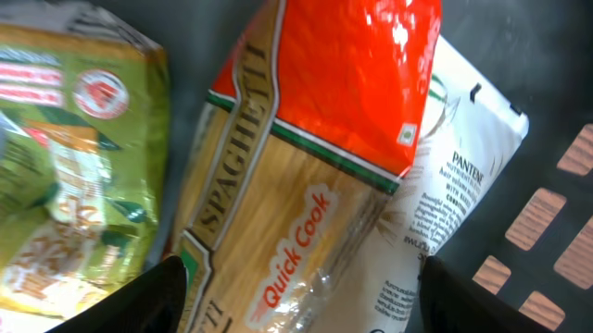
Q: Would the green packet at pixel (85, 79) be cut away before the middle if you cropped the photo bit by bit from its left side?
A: yes
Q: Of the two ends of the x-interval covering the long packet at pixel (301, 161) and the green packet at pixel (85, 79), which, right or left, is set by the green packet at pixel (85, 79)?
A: left
